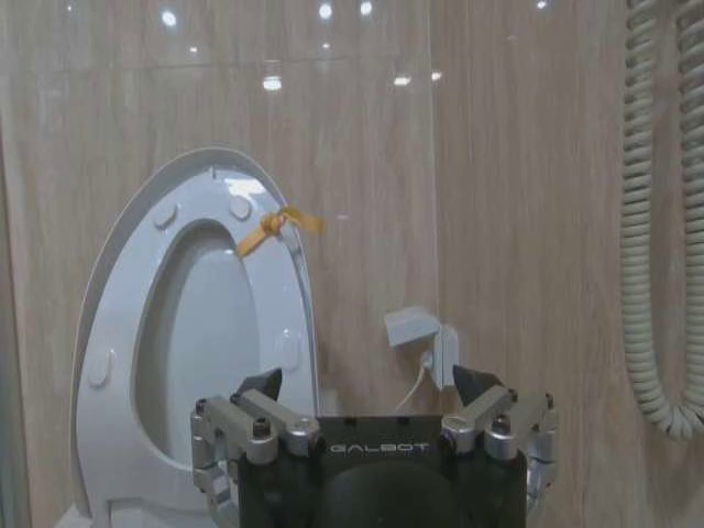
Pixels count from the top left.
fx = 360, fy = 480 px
<question>which one closer to camera, the point at (x=265, y=81) or the yellow strap at pixel (x=276, y=227)?</question>
<answer>The yellow strap at pixel (x=276, y=227) is nearer the lens.</answer>
<question>which one closer to camera, the point at (x=188, y=56) or the point at (x=296, y=299)?</question>
<answer>The point at (x=296, y=299) is nearer the lens.</answer>
<question>which one closer to camera, the point at (x=295, y=314) or the point at (x=568, y=411)?</question>
<answer>The point at (x=568, y=411) is nearer the lens.</answer>
